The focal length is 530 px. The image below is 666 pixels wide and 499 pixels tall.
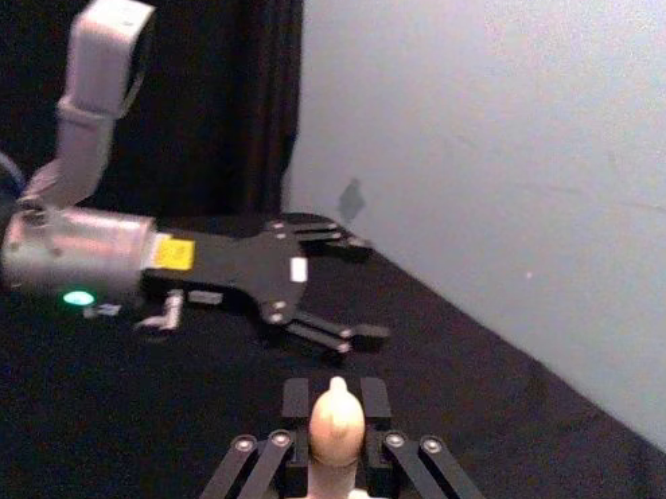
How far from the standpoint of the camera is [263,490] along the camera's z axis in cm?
11.6

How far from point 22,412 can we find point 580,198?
480 millimetres

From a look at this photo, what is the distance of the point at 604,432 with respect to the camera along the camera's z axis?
0.436m

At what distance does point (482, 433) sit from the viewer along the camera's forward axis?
0.418 m

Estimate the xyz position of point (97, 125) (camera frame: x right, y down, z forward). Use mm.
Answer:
(-108, -57, 236)

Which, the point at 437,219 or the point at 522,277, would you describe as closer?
the point at 522,277

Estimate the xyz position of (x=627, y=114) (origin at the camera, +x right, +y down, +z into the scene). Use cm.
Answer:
(23.9, -11.0, 43.4)

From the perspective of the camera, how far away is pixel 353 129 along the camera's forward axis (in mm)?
783

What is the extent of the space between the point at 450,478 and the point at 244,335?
396 millimetres

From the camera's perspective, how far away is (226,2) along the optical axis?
0.872m

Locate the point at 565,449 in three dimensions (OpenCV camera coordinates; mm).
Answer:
(175, 151, 412)

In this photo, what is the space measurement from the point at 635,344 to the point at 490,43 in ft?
1.051

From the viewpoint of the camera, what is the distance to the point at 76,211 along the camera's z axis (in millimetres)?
298

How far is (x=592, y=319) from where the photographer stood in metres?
0.480

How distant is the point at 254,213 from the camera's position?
0.971m

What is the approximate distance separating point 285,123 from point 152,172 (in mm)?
251

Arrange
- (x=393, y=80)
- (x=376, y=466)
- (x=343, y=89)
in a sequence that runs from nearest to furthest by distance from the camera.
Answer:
(x=376, y=466)
(x=393, y=80)
(x=343, y=89)

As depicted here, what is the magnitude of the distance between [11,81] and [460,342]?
746 mm

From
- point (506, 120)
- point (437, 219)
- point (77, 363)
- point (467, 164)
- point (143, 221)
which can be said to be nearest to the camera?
point (143, 221)

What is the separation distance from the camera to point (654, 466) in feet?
1.331

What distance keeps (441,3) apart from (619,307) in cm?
37.9

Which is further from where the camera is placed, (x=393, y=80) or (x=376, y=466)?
(x=393, y=80)

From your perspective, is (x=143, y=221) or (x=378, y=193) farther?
(x=378, y=193)
